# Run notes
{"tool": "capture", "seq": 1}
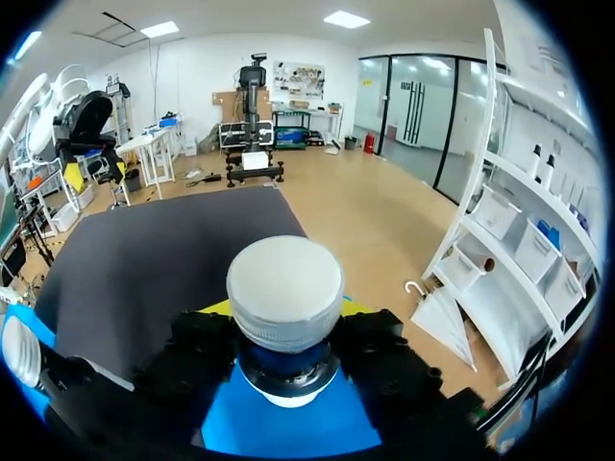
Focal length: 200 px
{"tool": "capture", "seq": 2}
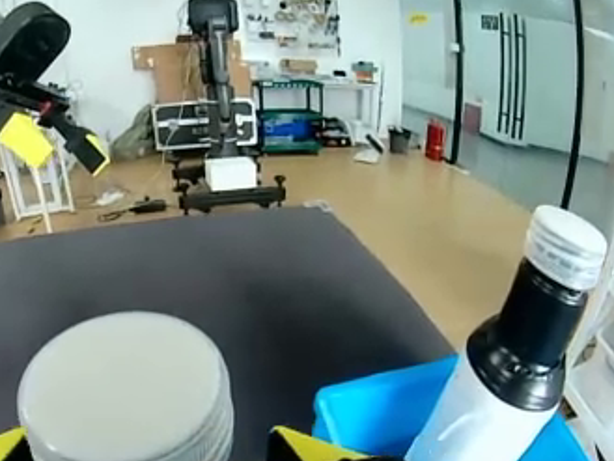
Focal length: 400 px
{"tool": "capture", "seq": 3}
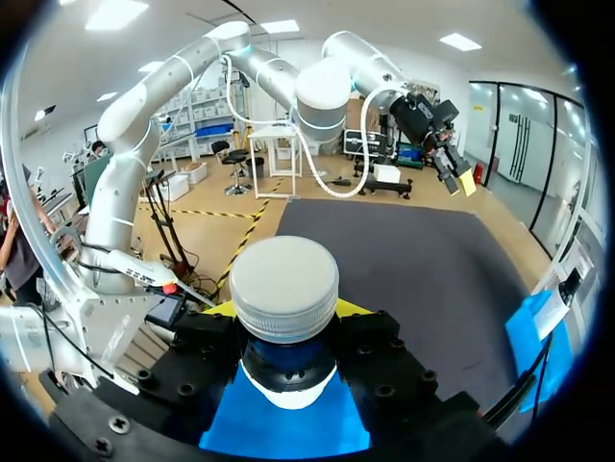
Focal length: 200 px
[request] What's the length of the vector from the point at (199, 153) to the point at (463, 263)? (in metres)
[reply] 4.685 metres
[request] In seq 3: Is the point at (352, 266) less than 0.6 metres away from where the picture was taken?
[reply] yes
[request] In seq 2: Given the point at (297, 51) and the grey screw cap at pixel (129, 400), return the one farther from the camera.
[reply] the point at (297, 51)
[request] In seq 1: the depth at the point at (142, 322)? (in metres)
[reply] 0.211 metres
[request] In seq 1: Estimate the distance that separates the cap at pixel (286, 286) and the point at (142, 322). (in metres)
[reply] 0.294 metres
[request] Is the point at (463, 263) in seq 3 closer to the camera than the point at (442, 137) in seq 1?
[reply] yes
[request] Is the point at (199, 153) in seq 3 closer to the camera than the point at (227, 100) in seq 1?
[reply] no
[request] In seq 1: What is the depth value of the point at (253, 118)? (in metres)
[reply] 2.046 metres
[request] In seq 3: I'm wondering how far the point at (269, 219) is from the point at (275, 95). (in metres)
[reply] 1.514 metres
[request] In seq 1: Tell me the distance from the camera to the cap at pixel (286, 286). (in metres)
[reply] 0.069 metres
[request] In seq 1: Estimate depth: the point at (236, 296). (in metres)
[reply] 0.066 metres
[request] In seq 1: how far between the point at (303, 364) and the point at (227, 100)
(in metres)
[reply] 4.039 metres
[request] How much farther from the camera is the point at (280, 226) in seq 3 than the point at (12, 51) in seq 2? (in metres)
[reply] 0.242 metres
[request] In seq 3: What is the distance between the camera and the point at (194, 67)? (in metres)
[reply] 0.328 metres
